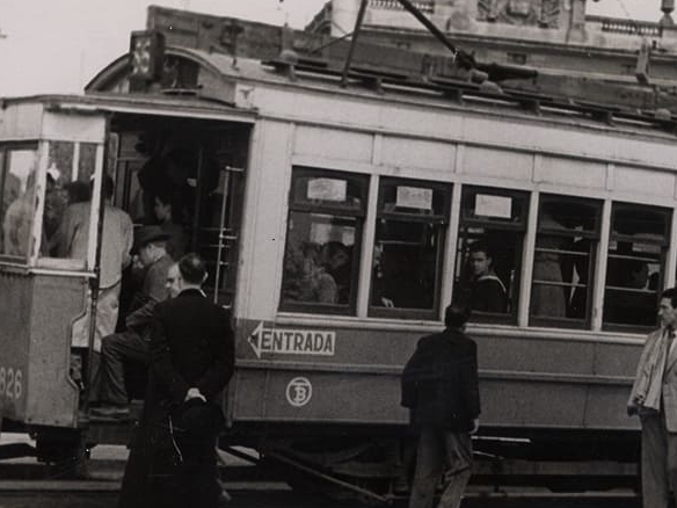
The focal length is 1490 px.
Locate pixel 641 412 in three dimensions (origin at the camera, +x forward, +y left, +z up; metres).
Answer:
(11.09, -2.27, -1.19)

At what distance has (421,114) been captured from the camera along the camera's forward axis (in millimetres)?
11641

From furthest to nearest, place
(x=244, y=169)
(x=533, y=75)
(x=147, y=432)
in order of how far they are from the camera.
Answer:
(x=533, y=75) > (x=244, y=169) > (x=147, y=432)

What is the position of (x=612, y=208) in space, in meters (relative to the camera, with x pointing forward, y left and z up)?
(12.48, -2.31, 0.39)

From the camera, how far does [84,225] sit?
10487 mm

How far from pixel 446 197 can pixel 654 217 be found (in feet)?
6.91

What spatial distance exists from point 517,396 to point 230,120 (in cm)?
329

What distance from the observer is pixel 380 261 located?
11.5 m

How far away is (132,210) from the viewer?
1237 centimetres

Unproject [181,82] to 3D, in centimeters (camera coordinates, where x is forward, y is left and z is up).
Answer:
(1168, 122, 133)

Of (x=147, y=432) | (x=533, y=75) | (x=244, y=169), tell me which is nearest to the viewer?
(x=147, y=432)

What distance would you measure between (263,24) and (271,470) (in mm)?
5179

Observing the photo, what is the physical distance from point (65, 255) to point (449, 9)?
19.7 meters

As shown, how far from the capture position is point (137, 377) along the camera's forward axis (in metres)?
10.7

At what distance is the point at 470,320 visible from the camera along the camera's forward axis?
471 inches

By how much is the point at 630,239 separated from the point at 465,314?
9.22 feet

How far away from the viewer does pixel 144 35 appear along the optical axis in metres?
11.9

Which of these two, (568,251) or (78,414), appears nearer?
(78,414)

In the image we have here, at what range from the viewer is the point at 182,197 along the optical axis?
12105 millimetres

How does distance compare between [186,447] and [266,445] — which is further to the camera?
[266,445]

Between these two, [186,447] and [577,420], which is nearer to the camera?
[186,447]

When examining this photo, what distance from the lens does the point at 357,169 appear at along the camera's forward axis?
11311 millimetres

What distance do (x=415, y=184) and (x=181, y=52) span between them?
2.09 meters
